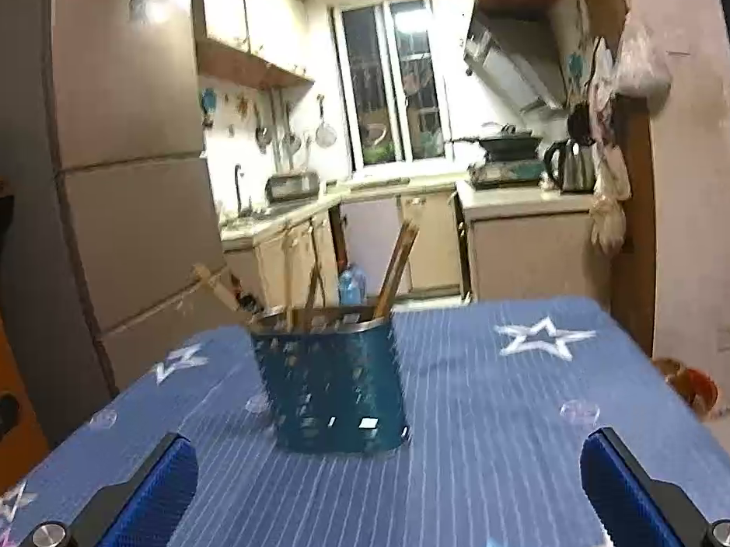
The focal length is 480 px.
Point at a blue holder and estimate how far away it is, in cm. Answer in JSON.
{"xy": [330, 380], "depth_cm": 44.0}
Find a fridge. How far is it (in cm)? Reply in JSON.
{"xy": [71, 54], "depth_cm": 75.7}
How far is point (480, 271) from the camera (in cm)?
169.6
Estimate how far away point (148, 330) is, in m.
1.019
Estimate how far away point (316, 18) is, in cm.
320.2
